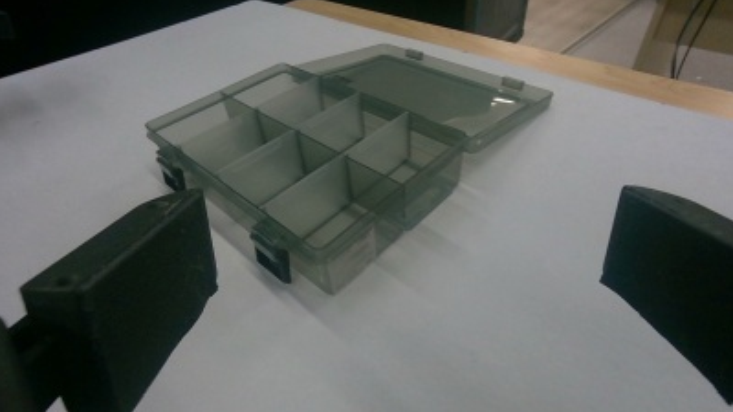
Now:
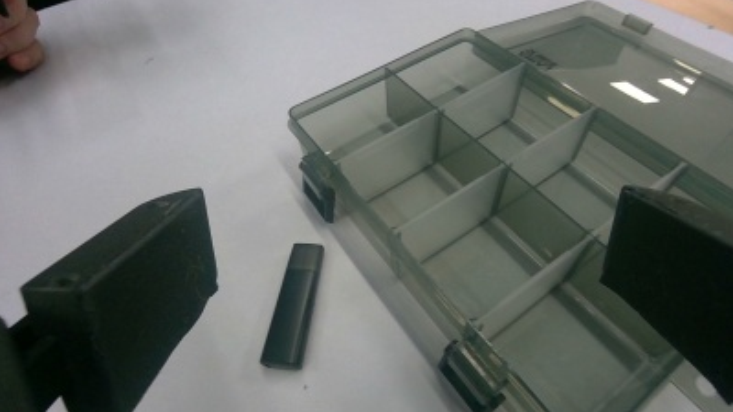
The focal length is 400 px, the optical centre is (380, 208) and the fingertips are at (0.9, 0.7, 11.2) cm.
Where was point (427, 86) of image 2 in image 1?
[260, 104]
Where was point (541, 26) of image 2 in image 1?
[349, 61]
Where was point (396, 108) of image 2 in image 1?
[237, 121]
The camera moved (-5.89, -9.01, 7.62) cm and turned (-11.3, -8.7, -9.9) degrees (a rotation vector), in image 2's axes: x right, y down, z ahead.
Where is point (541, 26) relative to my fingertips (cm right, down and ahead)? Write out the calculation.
Match in image 1: (349, 61)
Lens distortion: small
With the camera's turn undone = (349, 61) rotated by (11.3, 8.7, 9.9) degrees = (446, -36)
Shift in x = 446 - 541 = -95 px
Pixels from centre = 446 - 380 = 66 px
Depth = (focal length * move right - pixels from centre * move ahead) / shift = (400 * (-5.89) - 66 * 7.62) / (-95) = (-2356 - 502.92) / (-95) = -2858.92 / (-95) = 30.1 cm
Right of the camera = (x - centre x) * depth / focal length = (541 - 380) * 30.1 / 400 = 12.1 cm
Down from the camera = (y - centre y) * depth / focal length = (26 - 208) * 30.1 / 400 = -13.7 cm
From the fingertips = (right, down, depth) - fingertips = (12.1, -13.7, 30.1) - (0.9, 0.7, 11.2) = (11.2, -14.4, 18.9) cm
Is that point where the fingertips would close? no
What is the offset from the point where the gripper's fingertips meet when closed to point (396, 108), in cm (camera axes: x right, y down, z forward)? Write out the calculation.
Match in image 1: (237, 121)
Lens distortion: small
With the camera's turn undone = (237, 121) rotated by (11.3, 8.7, 9.9) degrees = (319, 20)
Shift in y = 20 - 108 = -88 px
Pixels from centre = 20 - 208 = -188 px
Depth = (focal length * move down - pixels from centre * move ahead) / shift = (400 * (-9.01) - (-188) * 7.62) / (-88) = (-3604 - (-1432.56)) / (-88) = -2171.44 / (-88) = 24.7 cm
Right of the camera = (x - centre x) * depth / focal length = (396 - 380) * 24.7 / 400 = 1.0 cm
Down from the camera = (y - centre y) * depth / focal length = (108 - 208) * 24.7 / 400 = -6.2 cm
From the fingertips = (right, down, depth) - fingertips = (1.0, -6.2, 24.7) - (0.9, 0.7, 11.2) = (0.1, -6.9, 13.5) cm
Is that point where the fingertips would close? no
